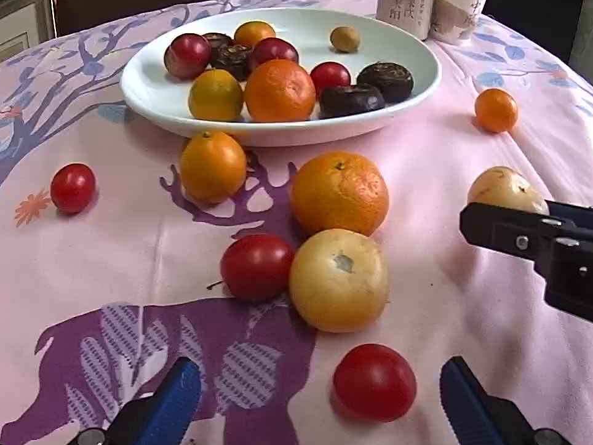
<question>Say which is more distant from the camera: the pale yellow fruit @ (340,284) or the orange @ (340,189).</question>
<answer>the orange</answer>
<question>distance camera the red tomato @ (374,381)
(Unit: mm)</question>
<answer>128 mm</answer>
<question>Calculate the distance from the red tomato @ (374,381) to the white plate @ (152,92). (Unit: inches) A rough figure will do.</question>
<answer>11 in</answer>
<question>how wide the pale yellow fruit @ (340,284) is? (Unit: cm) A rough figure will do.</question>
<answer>4 cm</answer>
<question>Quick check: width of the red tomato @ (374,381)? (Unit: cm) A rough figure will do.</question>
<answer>3 cm</answer>
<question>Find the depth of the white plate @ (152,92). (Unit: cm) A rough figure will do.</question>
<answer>26 cm</answer>
